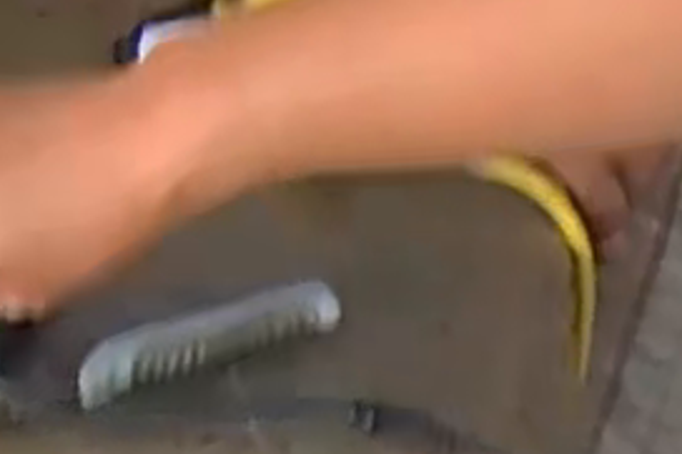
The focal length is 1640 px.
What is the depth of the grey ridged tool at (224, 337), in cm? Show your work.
Edges: (75, 381), (337, 296)
Real span across the view ~ 10.0 cm
Span in the image = sqrt((337 - 75)**2 + (381 - 296)**2) = 275 px
Depth = focal length * real span / span in the image = 1640 * 10.0 / 275 = 59.6 cm
